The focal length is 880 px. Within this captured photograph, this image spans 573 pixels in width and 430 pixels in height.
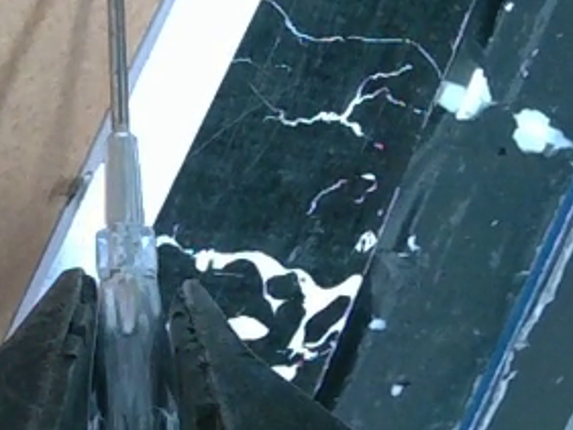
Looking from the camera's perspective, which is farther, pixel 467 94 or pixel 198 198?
pixel 467 94

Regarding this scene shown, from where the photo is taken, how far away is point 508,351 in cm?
31.6

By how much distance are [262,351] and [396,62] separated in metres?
0.086

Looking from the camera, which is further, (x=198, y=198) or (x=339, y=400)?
(x=339, y=400)

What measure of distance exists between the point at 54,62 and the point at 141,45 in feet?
0.061

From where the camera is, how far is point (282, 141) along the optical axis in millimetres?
224

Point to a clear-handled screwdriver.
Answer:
(115, 31)

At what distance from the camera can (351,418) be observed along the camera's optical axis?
0.939 feet

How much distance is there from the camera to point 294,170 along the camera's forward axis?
0.756 feet

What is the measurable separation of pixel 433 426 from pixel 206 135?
0.151 m

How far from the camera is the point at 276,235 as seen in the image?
9.23 inches

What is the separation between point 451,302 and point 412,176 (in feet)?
0.172

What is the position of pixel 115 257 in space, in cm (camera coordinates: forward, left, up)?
(12.9, 2.6, -0.6)

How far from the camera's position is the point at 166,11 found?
169mm

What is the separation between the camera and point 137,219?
0.441 feet

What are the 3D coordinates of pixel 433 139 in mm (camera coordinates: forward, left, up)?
(257, -40, 21)

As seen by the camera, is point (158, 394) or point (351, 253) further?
point (351, 253)

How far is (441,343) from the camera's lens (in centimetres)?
29.5
